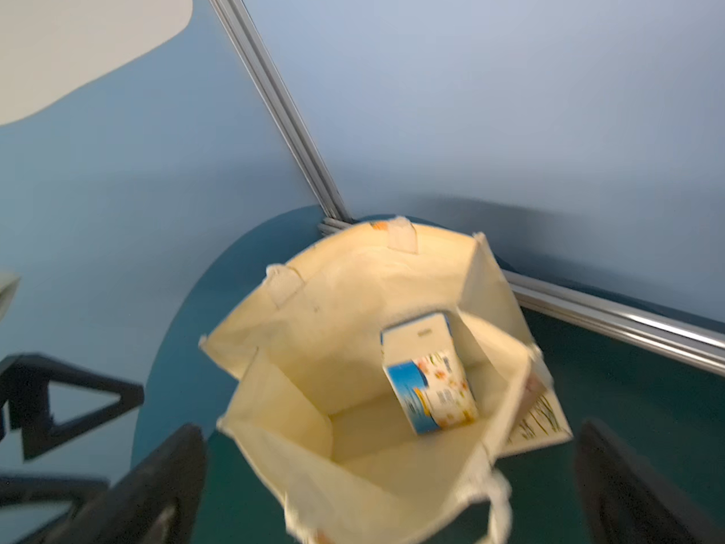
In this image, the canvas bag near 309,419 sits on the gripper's left.
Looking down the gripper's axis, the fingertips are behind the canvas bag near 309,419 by 28 cm.
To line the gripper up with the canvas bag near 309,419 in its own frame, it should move 9 cm left and 33 cm down.
